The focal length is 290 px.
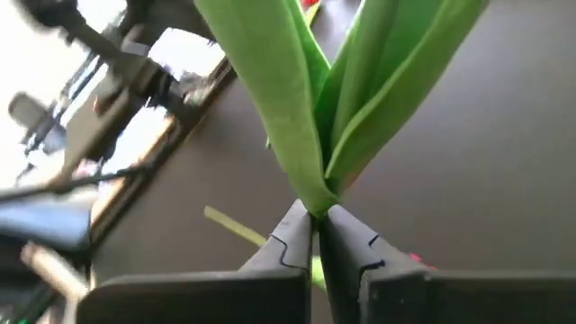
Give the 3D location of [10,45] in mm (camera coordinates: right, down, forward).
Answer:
(-2403, -995, 2469)

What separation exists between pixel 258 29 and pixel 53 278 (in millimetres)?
696

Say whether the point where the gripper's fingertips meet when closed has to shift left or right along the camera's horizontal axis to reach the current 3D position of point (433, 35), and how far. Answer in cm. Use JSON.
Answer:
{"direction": "right", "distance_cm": 2.1}

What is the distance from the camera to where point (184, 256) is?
1.366 feet

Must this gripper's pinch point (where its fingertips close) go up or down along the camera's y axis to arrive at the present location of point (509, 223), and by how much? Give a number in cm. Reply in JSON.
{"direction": "down", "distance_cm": 2.4}

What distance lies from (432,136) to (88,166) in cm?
97.7

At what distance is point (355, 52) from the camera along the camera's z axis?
0.07 meters

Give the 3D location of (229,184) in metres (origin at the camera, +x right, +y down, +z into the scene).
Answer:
(-0.094, 0.033, 0.433)

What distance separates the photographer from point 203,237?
411 mm

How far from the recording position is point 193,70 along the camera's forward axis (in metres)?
0.66

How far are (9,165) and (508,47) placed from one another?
370.2 cm

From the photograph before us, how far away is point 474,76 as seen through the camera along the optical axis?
0.28 m

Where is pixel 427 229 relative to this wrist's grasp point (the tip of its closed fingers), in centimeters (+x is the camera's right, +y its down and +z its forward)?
(9.7, 3.5, 12.5)

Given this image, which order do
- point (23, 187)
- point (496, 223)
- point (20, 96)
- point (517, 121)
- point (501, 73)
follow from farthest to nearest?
point (20, 96) → point (23, 187) → point (501, 73) → point (517, 121) → point (496, 223)

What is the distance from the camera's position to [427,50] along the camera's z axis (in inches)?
2.62

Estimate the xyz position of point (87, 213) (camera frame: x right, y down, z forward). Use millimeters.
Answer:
(-490, 121, 691)

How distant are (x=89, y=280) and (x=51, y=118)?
2.62 m

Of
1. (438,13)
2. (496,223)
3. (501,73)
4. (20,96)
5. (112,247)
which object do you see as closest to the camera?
(438,13)

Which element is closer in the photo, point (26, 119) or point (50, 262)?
point (50, 262)

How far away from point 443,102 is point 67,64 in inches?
135.08

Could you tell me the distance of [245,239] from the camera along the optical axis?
357mm

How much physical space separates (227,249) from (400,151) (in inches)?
9.33

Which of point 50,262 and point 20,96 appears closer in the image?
point 50,262

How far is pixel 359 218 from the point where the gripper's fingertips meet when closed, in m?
0.18

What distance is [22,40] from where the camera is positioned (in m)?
2.50

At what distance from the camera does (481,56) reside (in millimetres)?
282

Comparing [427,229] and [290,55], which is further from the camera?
[427,229]
